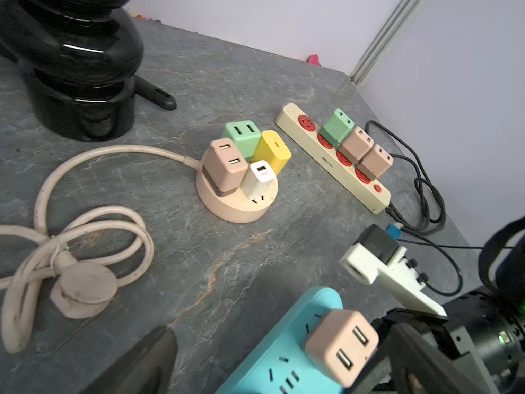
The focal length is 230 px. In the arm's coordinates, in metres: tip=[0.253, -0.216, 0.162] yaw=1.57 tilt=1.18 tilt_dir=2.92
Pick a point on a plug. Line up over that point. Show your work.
Plug: at (340, 345)
Going straight down, the gripper lands at: (198, 368)
Offset right in the image ≈ 0.063 m
Offset up in the image ≈ 0.005 m
Image right, in the arm's axes = (cos(yaw), sin(yaw)) = (cos(1.57), sin(1.57)) = (0.001, 1.000)
Image up, in the arm's axes = (-sin(yaw), cos(yaw)) = (-1.000, 0.001)
Move = offset right × image right + offset up × image up = 0.063 × (0.001, 1.000) + 0.005 × (-1.000, 0.001) = (-0.005, 0.063) m
Goal = tip + move = (0.253, -0.216) + (-0.005, 0.063) = (0.248, -0.153) m
Length of the move = √((-0.005)² + 0.063²) = 0.063 m
Lined up already (within 0.02 m)? 0.063 ≥ 0.02, so no
